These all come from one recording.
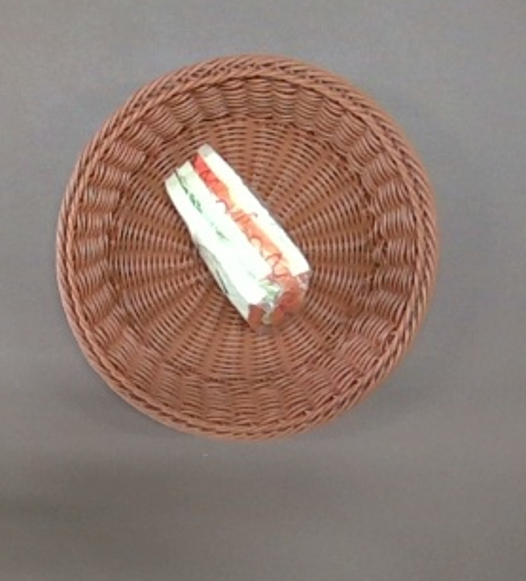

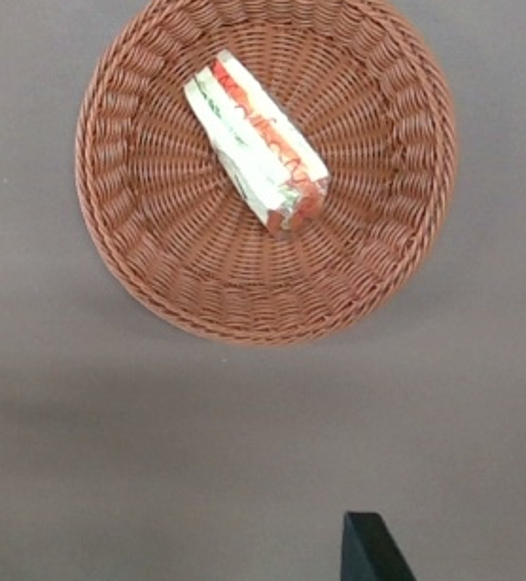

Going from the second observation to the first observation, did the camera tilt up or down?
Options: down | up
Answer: up
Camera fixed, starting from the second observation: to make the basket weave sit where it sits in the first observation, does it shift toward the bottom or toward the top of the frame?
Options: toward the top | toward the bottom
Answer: toward the bottom
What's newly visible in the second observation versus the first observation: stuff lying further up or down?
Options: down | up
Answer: down
